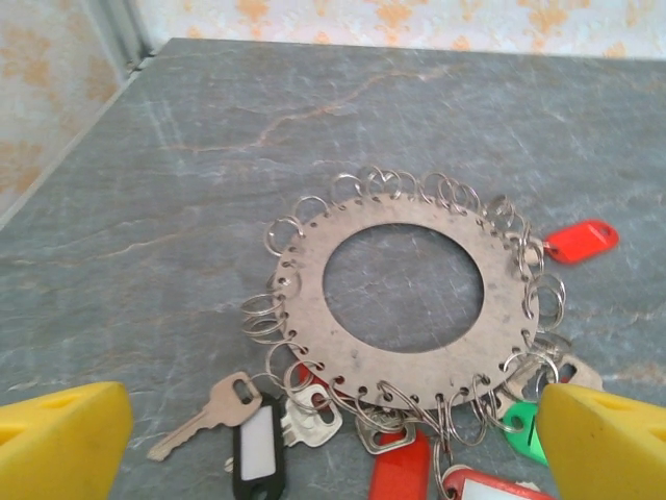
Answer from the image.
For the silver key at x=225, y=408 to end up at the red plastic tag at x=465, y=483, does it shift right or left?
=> right
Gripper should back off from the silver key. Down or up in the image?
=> up
